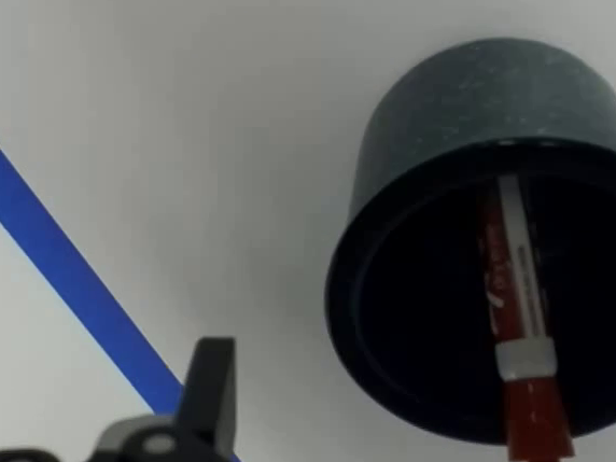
How far from the camera would you say the marker at (521, 327) is? Round it. Write numbers in words. Answer: twenty-two centimetres
How far from the camera would you say pixel (505, 171) is? Round it. Write numbers in words. Answer: nineteen centimetres
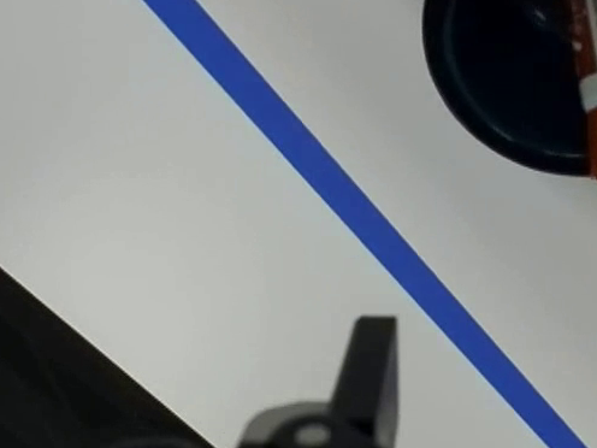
How far from the camera would you say pixel (320, 369) is? Round it. Write numbers in words. Answer: fifty-seven centimetres
How far from the camera would you say pixel (142, 424) is? Round it. Write numbers in words. Answer: two hundred twenty-nine centimetres
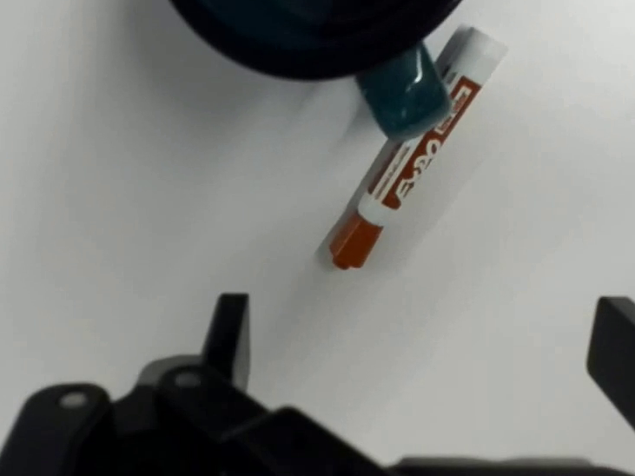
How far from the camera would you say the marker at (412, 177) is? Round it. Write numbers in words. Answer: twenty-eight centimetres
How far from the camera would you say the handle at (405, 100) is? Round it. Write numbers in words. Answer: twenty centimetres
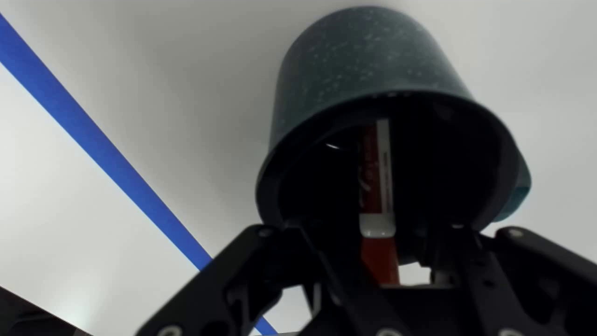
How far from the camera would you say the marker at (376, 186) is? Round it. Write numbers in words. Answer: fifteen centimetres
How far from the camera would you say pixel (168, 63) is? Round it. Write numbers in words. Answer: nineteen centimetres
